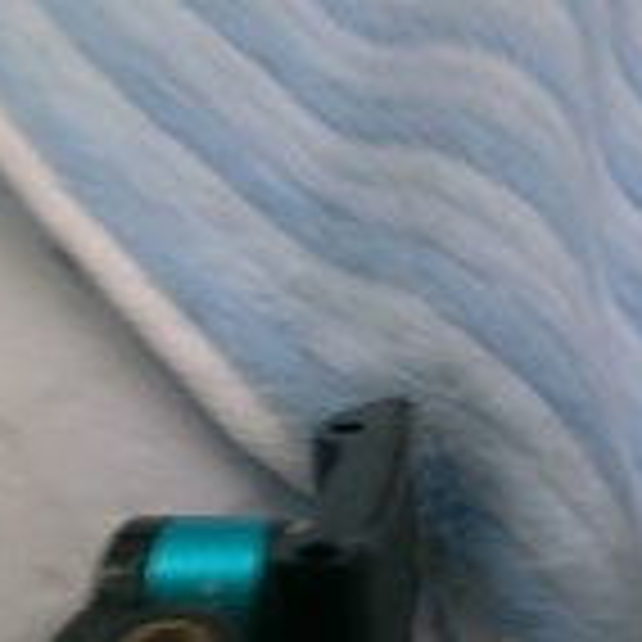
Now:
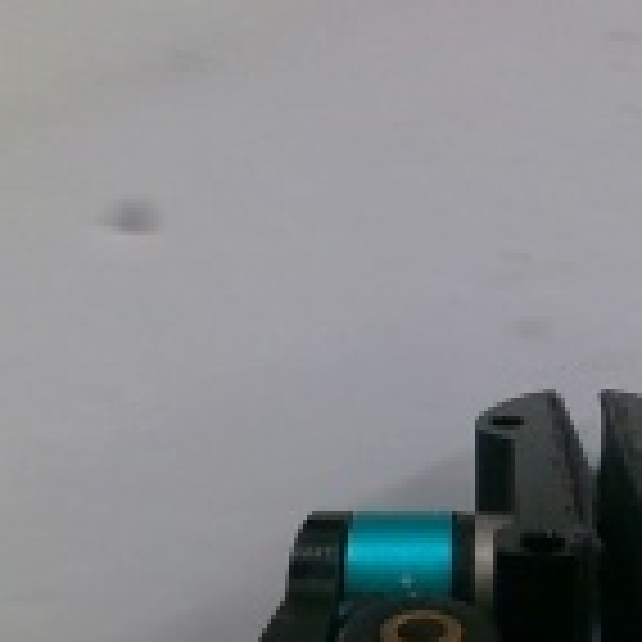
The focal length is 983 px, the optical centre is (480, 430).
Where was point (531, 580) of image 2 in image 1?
on the gripper
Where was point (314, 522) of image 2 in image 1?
on the gripper
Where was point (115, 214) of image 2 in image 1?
out of view
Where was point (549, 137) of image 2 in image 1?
out of view
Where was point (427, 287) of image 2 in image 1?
out of view
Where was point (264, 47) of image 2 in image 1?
out of view
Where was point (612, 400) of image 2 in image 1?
on the gripper
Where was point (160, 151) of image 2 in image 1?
out of view
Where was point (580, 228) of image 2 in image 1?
out of view
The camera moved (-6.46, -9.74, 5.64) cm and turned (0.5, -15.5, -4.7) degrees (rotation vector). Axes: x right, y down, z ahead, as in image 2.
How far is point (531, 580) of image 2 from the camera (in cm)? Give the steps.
Same point in image 1: it moves with the camera, so can't triangulate
Depth by eye: about 7.6 cm
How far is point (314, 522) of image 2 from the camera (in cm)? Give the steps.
Same point in image 1: it moves with the camera, so can't triangulate
Depth by eye: about 8.5 cm
